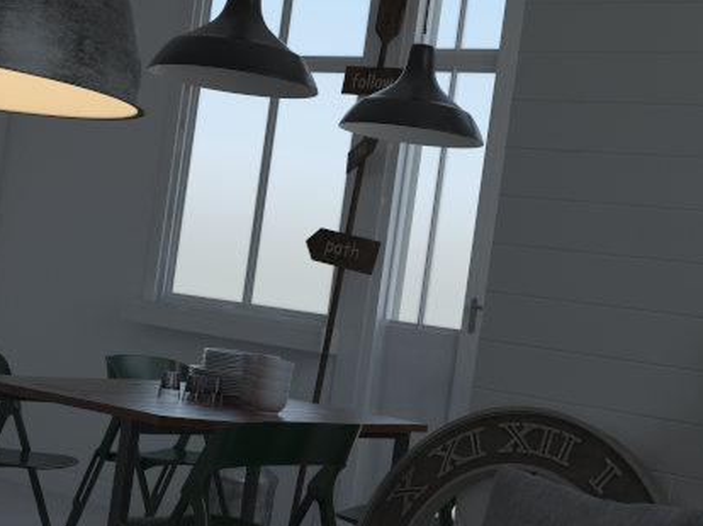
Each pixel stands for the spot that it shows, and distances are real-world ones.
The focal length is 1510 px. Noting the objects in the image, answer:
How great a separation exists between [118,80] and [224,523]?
321 cm

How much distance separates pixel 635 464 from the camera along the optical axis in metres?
4.13

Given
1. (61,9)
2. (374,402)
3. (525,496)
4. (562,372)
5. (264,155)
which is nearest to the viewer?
(61,9)

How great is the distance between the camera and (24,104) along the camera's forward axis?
2.36 metres

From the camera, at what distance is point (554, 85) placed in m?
4.53

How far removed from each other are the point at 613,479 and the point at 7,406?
3028 millimetres

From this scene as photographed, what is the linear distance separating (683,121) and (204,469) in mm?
1716

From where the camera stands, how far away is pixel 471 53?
25.0 feet

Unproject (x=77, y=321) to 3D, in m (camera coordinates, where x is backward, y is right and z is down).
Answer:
(-9.10, -1.65, 0.35)

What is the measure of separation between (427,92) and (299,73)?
109 cm

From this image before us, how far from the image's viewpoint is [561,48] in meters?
4.53

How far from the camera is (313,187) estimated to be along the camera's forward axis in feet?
26.8

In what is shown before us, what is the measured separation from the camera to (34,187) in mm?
9463

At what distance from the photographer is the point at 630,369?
14.0 ft

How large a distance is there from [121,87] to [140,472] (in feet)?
15.5

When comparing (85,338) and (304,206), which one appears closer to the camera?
(304,206)

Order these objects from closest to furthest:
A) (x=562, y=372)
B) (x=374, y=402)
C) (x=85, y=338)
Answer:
(x=562, y=372), (x=374, y=402), (x=85, y=338)

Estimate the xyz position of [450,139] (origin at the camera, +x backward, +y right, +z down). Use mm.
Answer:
(-6896, 455, -562)

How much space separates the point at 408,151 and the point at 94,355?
2444 mm

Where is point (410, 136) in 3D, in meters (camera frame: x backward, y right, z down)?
(-6.96, 0.27, -0.58)

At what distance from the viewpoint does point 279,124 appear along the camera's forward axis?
8377 millimetres

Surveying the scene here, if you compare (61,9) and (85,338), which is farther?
(85,338)

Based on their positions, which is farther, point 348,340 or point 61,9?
point 348,340
